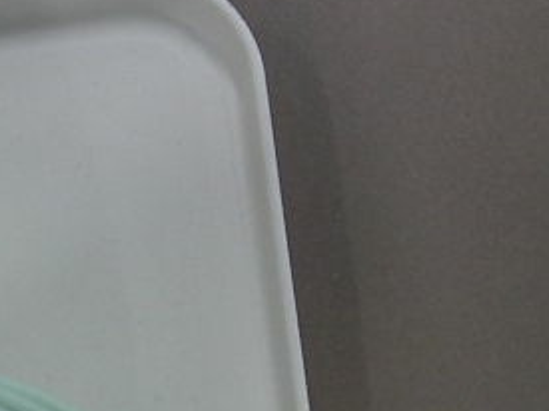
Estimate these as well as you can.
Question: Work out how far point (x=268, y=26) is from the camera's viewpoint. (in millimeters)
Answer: 256

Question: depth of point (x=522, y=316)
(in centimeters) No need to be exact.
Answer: 25

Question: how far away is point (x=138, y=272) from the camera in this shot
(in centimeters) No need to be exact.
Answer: 24

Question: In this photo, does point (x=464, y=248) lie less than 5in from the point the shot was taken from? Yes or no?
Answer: no

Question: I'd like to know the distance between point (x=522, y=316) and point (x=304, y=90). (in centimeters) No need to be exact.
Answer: 8

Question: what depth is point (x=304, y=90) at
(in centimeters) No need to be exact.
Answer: 25

